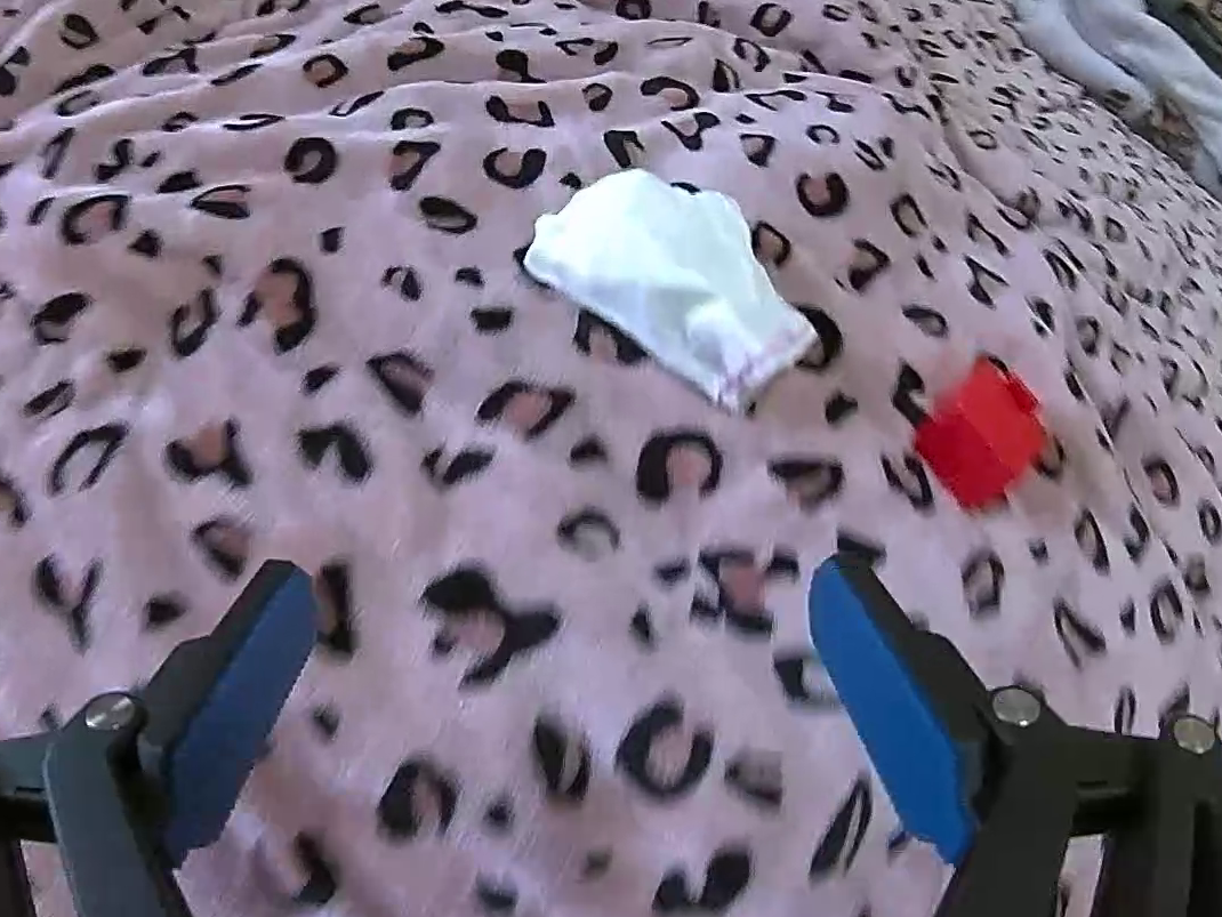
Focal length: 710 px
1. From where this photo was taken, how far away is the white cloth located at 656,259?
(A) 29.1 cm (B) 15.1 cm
(A)
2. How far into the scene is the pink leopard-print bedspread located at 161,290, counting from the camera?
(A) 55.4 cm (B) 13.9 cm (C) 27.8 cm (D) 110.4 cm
(C)
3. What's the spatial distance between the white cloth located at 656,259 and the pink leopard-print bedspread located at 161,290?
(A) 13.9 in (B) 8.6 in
(B)
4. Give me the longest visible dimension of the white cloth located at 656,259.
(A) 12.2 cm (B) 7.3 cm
(A)
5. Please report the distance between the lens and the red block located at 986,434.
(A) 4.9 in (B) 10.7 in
(B)
